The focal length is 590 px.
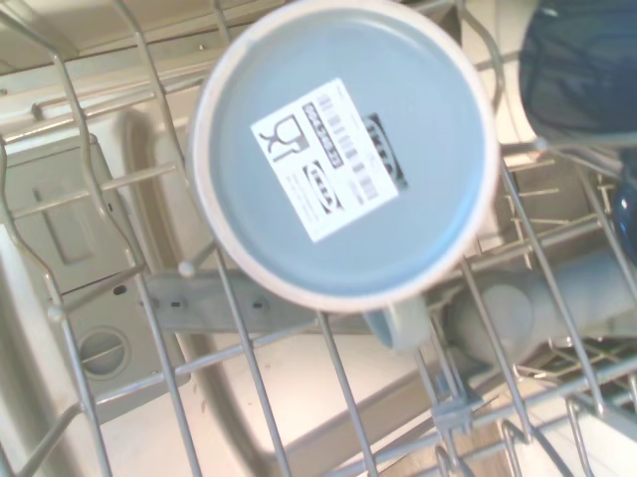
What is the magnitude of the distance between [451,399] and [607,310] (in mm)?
77

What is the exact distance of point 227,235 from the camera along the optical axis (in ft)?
0.470

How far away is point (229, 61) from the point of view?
0.139m

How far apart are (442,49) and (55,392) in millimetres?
405

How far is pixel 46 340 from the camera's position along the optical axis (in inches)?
17.20

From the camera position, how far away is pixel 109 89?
1.505 ft

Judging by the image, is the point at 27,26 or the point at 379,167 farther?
the point at 27,26

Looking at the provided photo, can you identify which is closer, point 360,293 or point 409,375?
point 360,293

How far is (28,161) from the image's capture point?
1.390 feet

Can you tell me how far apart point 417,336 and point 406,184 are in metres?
0.057

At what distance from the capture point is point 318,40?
144 mm

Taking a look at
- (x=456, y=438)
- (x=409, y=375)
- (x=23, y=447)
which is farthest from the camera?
(x=409, y=375)

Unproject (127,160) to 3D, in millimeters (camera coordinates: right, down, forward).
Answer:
(-156, -64, 470)

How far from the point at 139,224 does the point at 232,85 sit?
349mm

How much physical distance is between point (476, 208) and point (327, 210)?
3.7cm

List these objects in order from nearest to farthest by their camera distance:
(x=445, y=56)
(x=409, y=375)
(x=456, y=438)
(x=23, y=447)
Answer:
(x=445, y=56) → (x=456, y=438) → (x=23, y=447) → (x=409, y=375)

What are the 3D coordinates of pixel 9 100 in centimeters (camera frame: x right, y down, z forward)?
(-22.7, -10.1, 43.0)

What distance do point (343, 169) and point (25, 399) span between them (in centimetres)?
37.9

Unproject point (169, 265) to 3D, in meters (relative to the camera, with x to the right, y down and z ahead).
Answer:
(-0.126, 0.019, 0.480)

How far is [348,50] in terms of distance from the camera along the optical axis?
145 millimetres

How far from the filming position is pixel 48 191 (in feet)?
1.401

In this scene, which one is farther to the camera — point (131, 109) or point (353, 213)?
point (131, 109)

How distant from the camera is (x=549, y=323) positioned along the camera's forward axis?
0.820 ft
